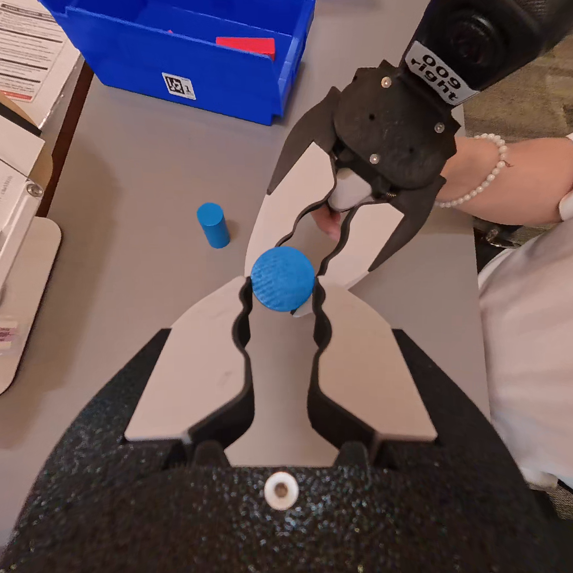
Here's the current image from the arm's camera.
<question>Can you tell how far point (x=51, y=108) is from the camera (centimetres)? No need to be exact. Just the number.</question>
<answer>41</answer>
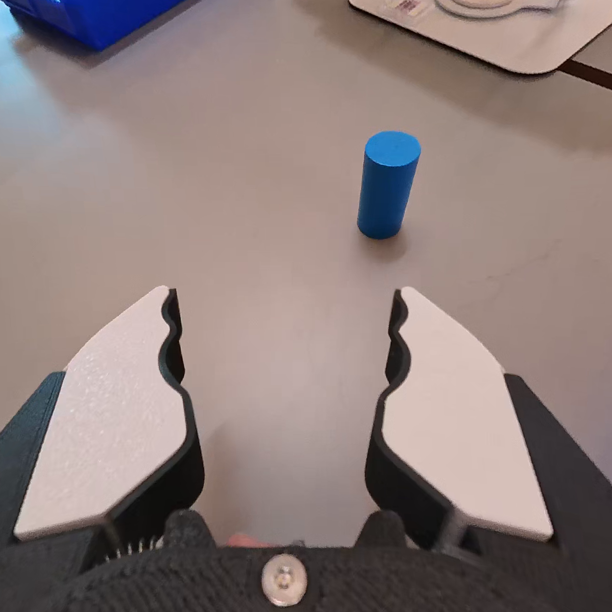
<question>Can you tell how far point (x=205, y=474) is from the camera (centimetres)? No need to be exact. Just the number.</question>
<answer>19</answer>
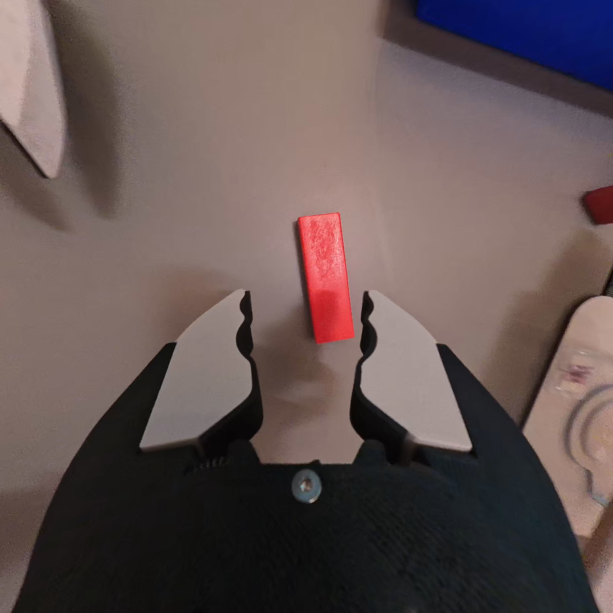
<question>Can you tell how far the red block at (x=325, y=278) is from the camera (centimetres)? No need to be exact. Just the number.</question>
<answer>18</answer>
